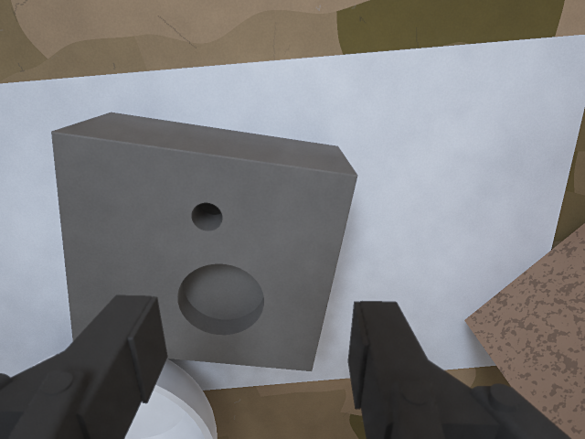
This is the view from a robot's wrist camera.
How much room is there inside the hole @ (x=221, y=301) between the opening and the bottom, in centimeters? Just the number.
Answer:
1.1
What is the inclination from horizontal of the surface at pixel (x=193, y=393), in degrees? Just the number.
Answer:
80
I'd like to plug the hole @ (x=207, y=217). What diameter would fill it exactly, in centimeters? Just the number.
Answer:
1.2
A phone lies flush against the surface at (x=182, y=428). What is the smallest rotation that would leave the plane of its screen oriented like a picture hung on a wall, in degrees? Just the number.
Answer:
52
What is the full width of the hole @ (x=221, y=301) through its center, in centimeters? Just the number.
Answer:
3.7
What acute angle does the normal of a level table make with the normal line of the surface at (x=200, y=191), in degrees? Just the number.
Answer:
0
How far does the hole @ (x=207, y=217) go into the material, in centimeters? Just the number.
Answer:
1.6
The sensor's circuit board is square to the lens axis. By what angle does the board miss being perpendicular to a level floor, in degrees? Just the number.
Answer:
66
